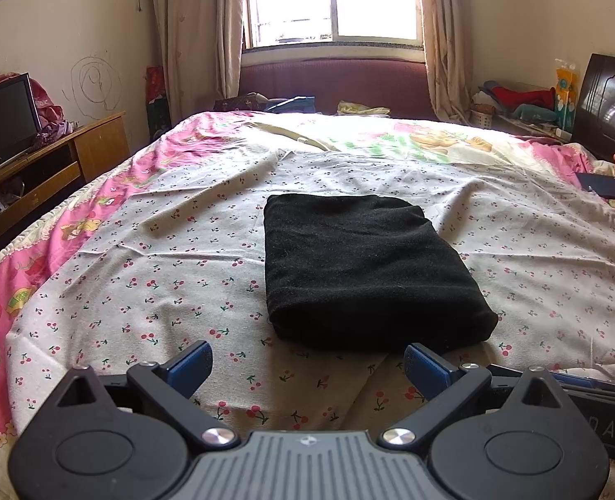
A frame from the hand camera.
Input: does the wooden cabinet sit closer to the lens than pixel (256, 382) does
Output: no
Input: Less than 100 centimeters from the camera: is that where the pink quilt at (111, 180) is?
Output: yes
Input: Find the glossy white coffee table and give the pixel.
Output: not in the image
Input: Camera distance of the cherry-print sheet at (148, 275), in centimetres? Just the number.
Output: 34.8
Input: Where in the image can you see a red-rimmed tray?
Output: red-rimmed tray not visible
